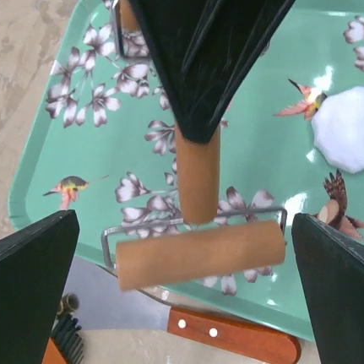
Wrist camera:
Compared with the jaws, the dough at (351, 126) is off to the right.
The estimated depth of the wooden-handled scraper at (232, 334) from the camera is 301 millimeters.
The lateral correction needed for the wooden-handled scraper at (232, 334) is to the right.
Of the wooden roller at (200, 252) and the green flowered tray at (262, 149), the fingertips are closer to the wooden roller.
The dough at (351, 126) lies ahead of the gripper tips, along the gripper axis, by 142 millimeters.
